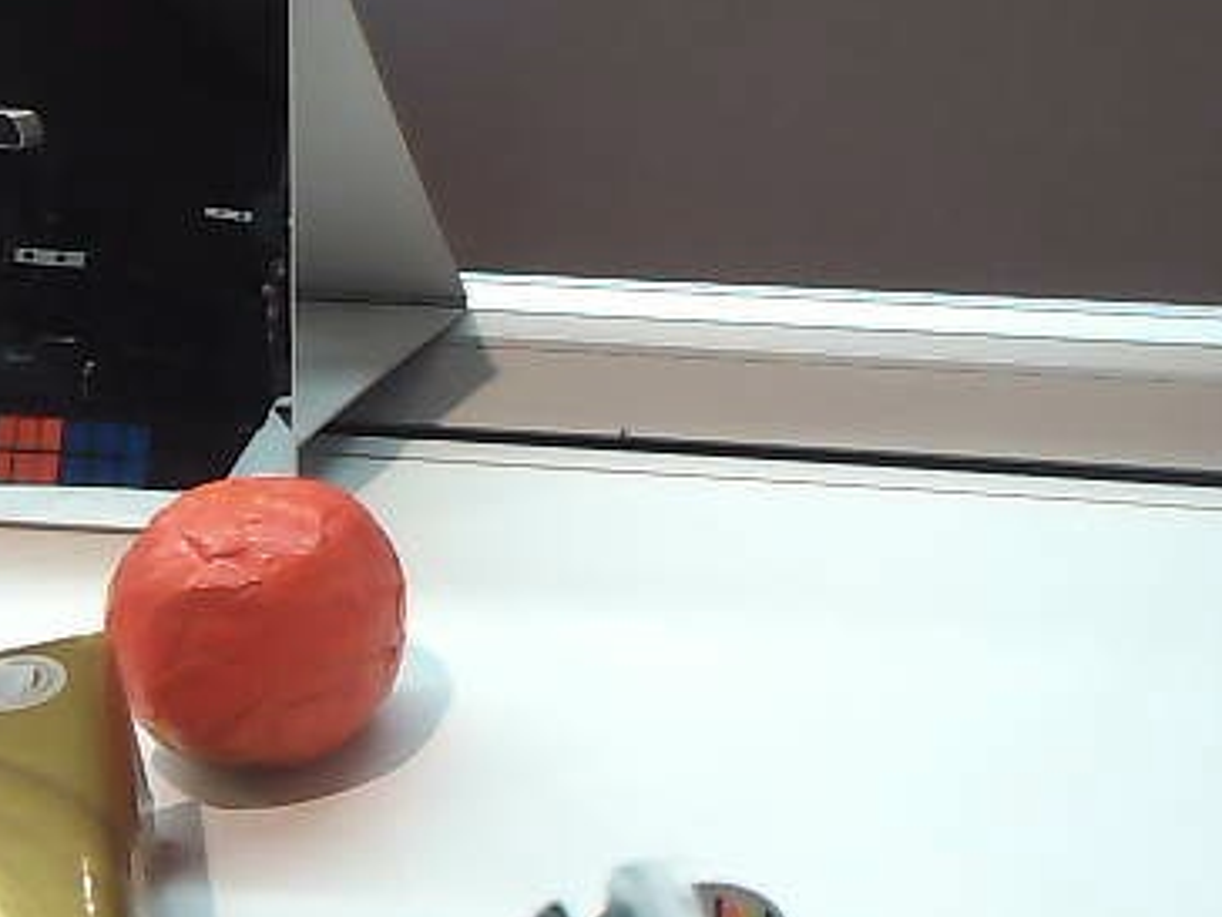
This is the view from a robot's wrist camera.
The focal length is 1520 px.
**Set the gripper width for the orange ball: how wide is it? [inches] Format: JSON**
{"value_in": 3}

